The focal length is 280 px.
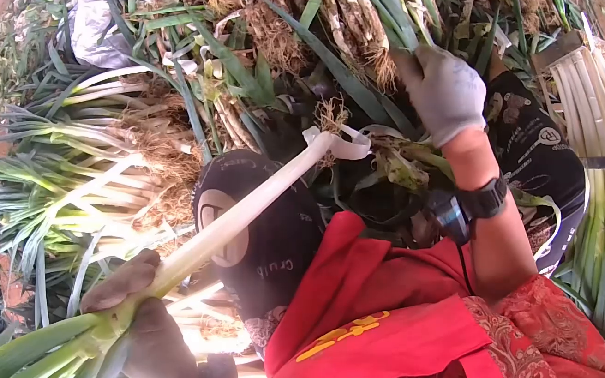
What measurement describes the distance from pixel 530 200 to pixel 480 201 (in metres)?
0.19

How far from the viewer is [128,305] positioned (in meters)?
0.17

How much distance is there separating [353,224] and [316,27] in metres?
0.41

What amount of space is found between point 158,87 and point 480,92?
753 mm

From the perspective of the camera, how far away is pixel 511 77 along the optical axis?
0.51 m

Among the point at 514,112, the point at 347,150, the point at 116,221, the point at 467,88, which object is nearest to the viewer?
the point at 467,88

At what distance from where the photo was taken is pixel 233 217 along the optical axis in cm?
25.5

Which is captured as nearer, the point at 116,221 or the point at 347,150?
the point at 347,150

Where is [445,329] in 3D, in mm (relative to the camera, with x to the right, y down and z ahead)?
(130, 117, 205)

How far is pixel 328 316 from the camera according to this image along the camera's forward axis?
1.106ft

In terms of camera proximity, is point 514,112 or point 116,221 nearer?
point 514,112

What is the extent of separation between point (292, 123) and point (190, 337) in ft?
1.96

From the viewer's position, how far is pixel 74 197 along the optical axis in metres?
0.56

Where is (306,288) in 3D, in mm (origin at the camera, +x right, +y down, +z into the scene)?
(6, 117, 321)

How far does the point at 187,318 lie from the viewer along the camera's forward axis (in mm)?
642

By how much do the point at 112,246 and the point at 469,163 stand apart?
823 millimetres

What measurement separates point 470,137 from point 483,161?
0.095ft

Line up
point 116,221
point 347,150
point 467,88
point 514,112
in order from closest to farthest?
point 467,88, point 347,150, point 514,112, point 116,221

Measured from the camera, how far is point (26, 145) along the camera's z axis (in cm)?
54.4

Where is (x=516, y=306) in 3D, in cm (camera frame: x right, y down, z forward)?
(24.0, 11.6, 22.4)

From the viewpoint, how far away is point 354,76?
1.676ft

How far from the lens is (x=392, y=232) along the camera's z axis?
0.53 m
